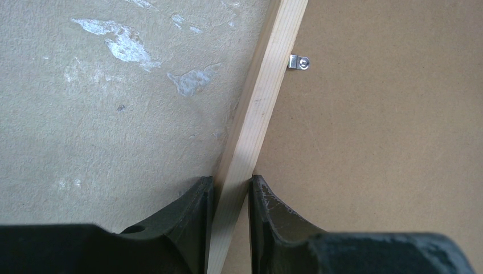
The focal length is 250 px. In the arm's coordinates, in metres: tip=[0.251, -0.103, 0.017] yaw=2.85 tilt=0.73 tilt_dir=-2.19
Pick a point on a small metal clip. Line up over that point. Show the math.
Small metal clip: pixel (299, 62)
Spot straight below the gripper: (232, 180)
Gap right in the picture: about 0.043 m
Gap up in the picture: about 0.071 m
Picture right, in the arm's axes = (cos(yaw), sin(yaw)) = (cos(2.85), sin(2.85)) = (-0.958, 0.287)
Picture up, in the arm's axes = (-sin(yaw), cos(yaw)) = (-0.287, -0.958)
Move = gap right * picture right + gap up * picture up = 0.043 * (-0.958, 0.287) + 0.071 * (-0.287, -0.958) = (-0.062, -0.056) m
Goal = tip + move = (0.251, -0.103) + (-0.062, -0.056) = (0.189, -0.159) m
Distance to move = sqrt((-0.062)^2 + (-0.056)^2) = 0.084 m
Lined up before the move (within 0.02 m)? 0.084 >= 0.02, so no
